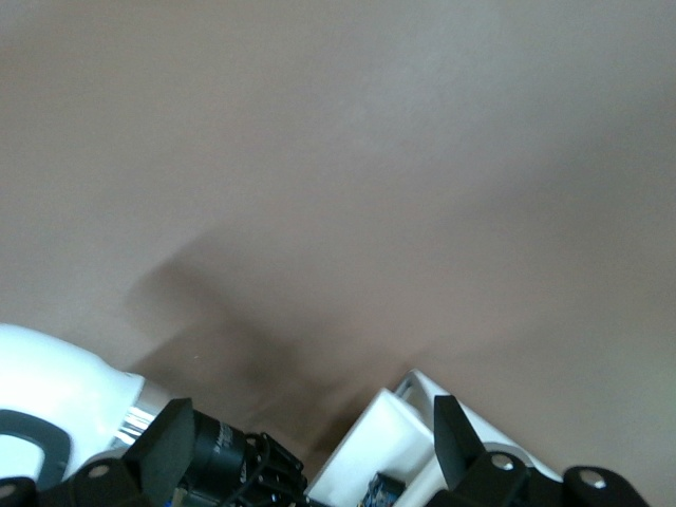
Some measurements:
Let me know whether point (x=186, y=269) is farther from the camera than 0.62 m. No
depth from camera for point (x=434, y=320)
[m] Approximately 0.480 m.
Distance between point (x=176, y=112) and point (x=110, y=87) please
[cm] My estimate is 7.6 cm.
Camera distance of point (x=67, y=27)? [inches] 17.0 in from the camera.
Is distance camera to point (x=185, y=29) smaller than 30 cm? No
